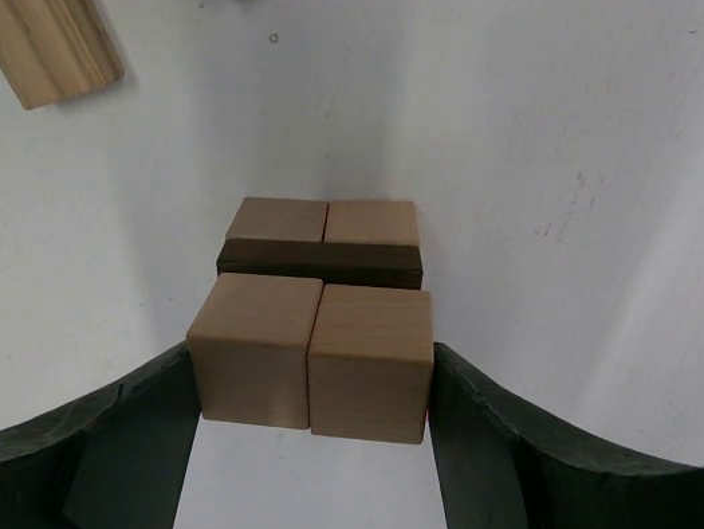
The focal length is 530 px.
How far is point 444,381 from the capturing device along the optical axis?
120 millimetres

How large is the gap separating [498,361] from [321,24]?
15.0 centimetres

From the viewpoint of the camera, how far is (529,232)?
19.3cm

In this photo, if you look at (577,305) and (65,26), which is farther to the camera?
(577,305)

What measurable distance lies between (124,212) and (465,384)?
145 millimetres

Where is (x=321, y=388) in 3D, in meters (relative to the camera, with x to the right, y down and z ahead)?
(-0.008, 0.031, 0.129)

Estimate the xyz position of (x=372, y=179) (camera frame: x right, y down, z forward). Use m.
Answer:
(0.007, -0.029, 0.184)

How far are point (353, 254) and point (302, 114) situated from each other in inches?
2.03

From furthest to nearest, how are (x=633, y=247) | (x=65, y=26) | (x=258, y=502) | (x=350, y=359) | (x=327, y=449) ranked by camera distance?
(x=258, y=502), (x=327, y=449), (x=633, y=247), (x=65, y=26), (x=350, y=359)

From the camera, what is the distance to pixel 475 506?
0.307ft

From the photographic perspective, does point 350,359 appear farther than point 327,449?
No

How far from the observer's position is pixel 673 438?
248 millimetres

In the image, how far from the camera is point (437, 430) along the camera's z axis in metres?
0.13

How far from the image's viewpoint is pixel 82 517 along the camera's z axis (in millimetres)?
75

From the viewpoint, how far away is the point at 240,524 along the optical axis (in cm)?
29.7

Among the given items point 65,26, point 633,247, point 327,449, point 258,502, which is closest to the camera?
point 65,26

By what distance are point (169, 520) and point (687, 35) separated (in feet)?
0.63

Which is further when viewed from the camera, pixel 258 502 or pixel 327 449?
pixel 258 502

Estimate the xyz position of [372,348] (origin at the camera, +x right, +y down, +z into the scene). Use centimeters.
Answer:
(0.5, 2.0, 12.4)

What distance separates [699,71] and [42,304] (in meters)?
0.25

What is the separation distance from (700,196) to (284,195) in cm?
14.3

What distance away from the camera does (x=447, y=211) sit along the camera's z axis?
190 mm

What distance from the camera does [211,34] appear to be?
16.0cm
